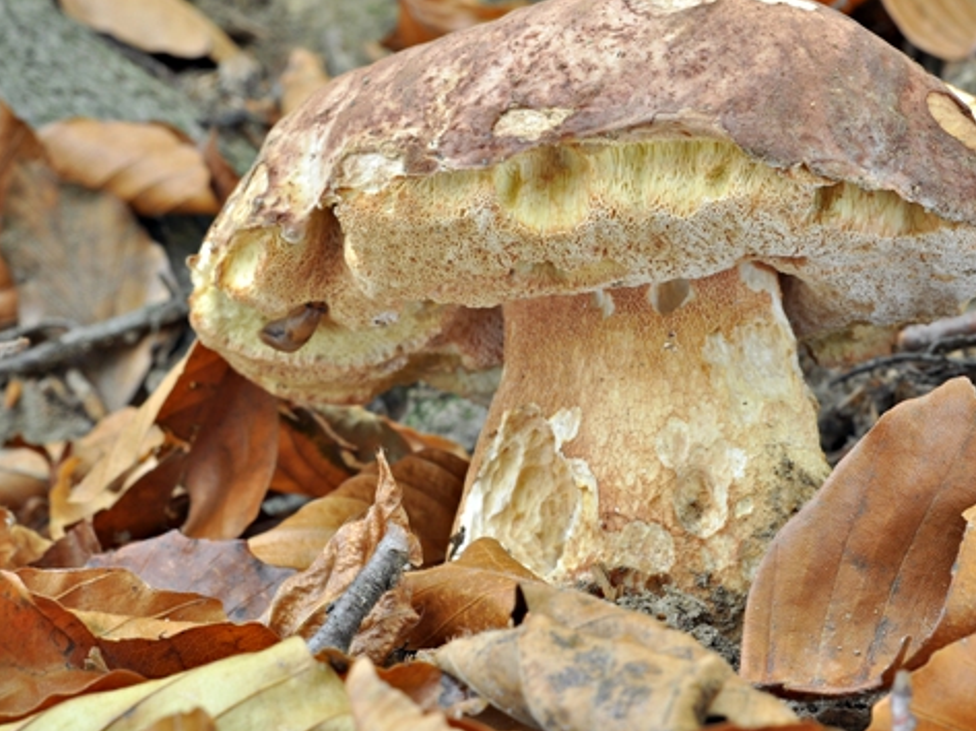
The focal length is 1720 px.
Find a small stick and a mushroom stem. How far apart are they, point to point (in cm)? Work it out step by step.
Small stick: at (968, 366), depth ≈ 36.2 cm
Mushroom stem: at (648, 432), depth ≈ 29.7 cm
Gap in the image plane ≈ 7.0 cm
Depth gap = 36.2 − 29.7 = 6.5 cm
Straight-line distance = √(gap in the image plane² + depth gap²) = √(7.0² + 6.5²) = 9.6 cm
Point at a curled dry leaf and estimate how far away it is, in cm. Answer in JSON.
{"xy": [919, 527], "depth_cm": 26.8}
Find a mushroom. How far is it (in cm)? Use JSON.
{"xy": [622, 252], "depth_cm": 27.2}
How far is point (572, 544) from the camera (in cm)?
29.5
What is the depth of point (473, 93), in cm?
25.8
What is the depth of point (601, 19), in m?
0.262
